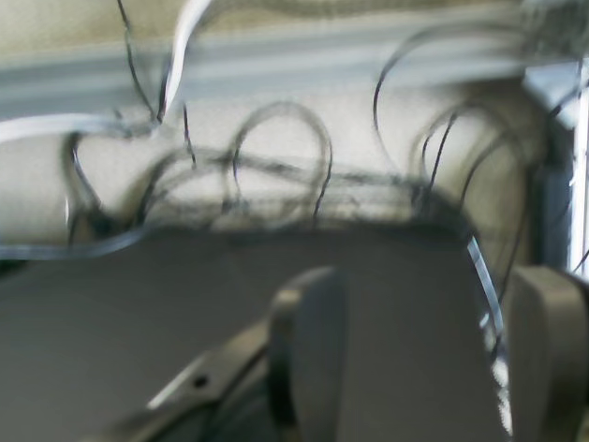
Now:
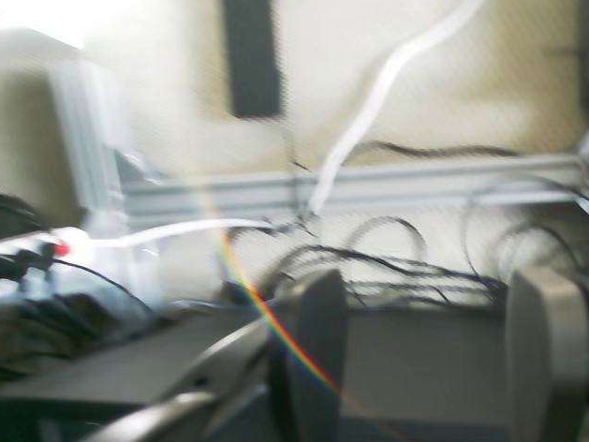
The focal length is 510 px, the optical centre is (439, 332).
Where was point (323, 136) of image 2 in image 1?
out of view
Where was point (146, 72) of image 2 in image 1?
out of view
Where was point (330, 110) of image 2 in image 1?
out of view
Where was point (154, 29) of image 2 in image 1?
out of view
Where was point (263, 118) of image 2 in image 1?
out of view
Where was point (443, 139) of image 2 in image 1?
out of view
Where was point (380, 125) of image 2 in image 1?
out of view
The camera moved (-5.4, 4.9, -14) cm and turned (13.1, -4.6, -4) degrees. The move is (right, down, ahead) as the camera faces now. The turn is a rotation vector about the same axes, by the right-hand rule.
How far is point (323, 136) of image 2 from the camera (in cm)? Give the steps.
Match in image 1: out of view, so can't triangulate
Estimated depth ≈ 50.0 cm
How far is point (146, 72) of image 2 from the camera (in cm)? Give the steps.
Match in image 1: out of view, so can't triangulate
Estimated depth ≈ 50.3 cm
